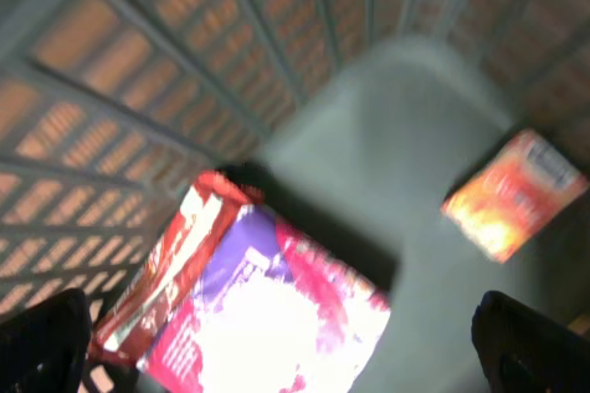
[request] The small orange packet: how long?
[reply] about 3.1 inches
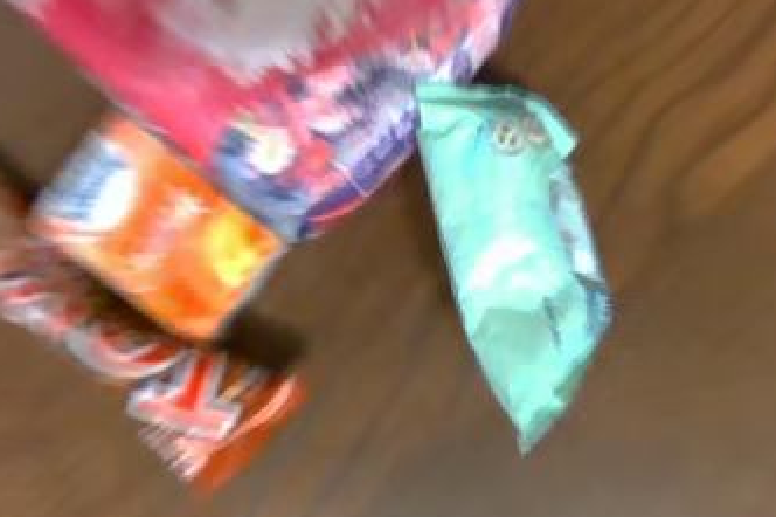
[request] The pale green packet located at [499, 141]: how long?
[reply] about 4.8 inches
